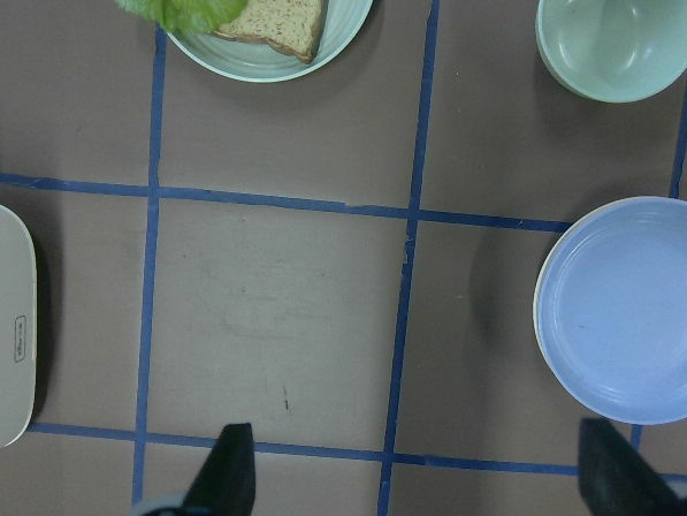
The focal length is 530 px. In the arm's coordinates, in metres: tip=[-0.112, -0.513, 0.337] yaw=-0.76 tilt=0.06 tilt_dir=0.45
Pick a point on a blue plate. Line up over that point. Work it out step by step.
Blue plate: at (635, 294)
Where the gripper would land: (380, 280)
Offset right in the image: about 0.240 m
Offset up in the image: about -0.017 m
Image right, in the arm's axes = (cos(yaw), sin(yaw)) = (cos(-0.76), sin(-0.76)) = (0.725, -0.689)
Image up, in the arm's axes = (-sin(yaw), cos(yaw)) = (0.689, 0.725)
Move = offset right * image right + offset up * image up = 0.240 * (0.725, -0.689) + (-0.017) * (0.689, 0.725) = (0.162, -0.178) m
Target = tip + move = (-0.112, -0.513) + (0.162, -0.178) = (0.050, -0.691) m
Length of the move = sqrt(0.162^2 + (-0.178)^2) = 0.241 m
Already lined up (within 0.02 m)? 0.241 >= 0.02, so no
